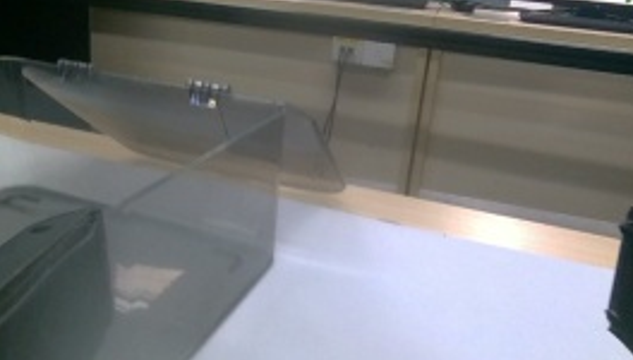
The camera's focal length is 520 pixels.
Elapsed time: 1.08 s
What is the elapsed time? 1.08 s
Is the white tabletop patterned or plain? The white tabletop looks plain, with no obvious pattern.
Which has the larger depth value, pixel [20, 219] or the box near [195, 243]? box near [195, 243]
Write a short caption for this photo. An open, translucent grey container sits on a white tabletop in front of a beige partition.
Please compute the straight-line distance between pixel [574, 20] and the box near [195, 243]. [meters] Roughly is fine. 1.5
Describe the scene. A smoky see-through plastic box with a hinged lid stands open on a white surface, with a dark object at the lower left. Behind it is a beige panelled partition with a wall socket and a hanging cable. Part of a black object shows at the right edge.
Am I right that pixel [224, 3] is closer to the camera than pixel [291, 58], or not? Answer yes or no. Yes
